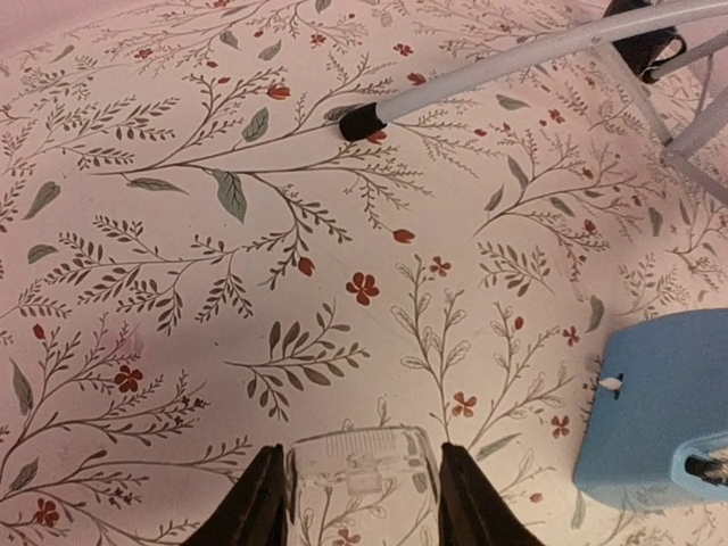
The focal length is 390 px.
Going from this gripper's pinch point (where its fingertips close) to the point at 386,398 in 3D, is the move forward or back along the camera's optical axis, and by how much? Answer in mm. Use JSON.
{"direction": "forward", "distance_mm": 85}

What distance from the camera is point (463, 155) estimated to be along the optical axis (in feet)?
0.813

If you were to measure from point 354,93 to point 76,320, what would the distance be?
0.227 m

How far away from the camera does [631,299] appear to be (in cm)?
22.8

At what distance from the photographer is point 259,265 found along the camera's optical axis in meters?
0.195

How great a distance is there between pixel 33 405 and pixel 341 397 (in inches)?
6.49

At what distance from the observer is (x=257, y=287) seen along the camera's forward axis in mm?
190

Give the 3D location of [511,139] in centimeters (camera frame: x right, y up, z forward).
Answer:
(11.2, 9.6, 26.4)

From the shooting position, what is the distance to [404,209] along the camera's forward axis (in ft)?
0.728

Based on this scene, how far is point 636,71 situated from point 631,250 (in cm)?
29.3

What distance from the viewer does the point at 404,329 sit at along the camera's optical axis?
7.64 inches

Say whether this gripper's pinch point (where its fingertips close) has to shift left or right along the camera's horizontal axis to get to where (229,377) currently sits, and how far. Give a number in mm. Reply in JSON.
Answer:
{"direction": "left", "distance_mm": 62}

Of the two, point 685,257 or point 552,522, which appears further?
point 685,257

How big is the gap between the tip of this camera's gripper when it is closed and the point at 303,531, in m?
0.091

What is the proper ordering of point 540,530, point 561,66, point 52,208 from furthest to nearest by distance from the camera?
point 561,66, point 52,208, point 540,530

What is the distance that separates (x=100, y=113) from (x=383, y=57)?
21.9cm

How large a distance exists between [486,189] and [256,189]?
14.3 centimetres

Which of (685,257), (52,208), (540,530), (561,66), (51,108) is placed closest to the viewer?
(540,530)

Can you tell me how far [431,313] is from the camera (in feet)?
0.656

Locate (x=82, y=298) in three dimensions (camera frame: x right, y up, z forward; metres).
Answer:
(-0.149, -0.016, 0.170)

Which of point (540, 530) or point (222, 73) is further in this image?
point (222, 73)

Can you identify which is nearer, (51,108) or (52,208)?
(52,208)

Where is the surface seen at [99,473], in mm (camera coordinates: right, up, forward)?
(-126, -99, 139)

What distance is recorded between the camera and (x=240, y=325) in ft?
0.595

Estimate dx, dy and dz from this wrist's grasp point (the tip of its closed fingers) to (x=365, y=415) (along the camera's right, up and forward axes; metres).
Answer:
(0.002, -0.018, 0.081)

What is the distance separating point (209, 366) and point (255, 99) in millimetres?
175

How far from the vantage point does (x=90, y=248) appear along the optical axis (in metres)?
0.182
